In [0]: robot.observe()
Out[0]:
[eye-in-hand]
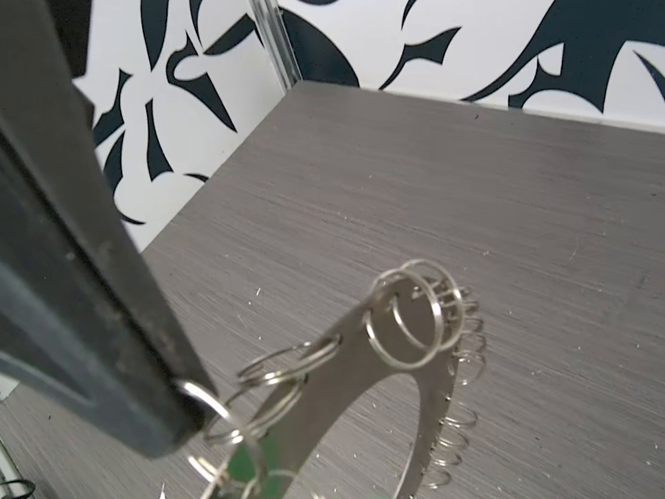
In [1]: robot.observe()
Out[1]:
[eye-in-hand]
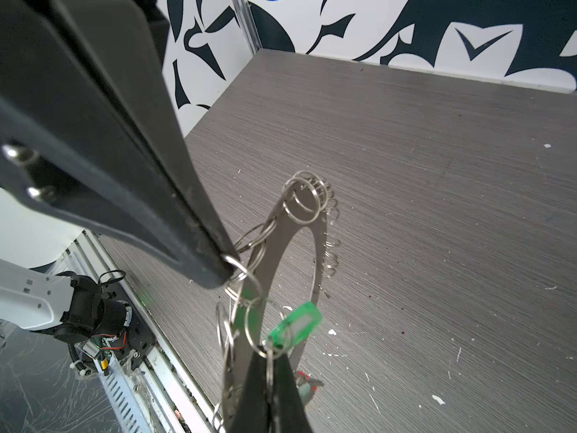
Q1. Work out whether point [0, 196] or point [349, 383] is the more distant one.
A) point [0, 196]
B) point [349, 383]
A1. A

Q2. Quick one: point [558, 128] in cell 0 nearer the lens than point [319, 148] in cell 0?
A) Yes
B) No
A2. A

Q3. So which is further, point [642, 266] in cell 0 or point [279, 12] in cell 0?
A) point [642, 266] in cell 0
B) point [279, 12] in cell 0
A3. B

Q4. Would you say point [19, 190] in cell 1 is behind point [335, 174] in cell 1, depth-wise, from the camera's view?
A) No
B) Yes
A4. A

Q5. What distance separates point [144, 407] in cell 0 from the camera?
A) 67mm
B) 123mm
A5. A

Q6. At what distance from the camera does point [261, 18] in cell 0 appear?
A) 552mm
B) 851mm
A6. B

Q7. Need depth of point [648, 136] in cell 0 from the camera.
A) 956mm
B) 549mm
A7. B

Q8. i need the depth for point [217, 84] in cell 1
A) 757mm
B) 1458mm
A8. A

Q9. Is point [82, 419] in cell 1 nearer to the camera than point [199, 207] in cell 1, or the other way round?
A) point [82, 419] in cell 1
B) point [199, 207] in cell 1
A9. B

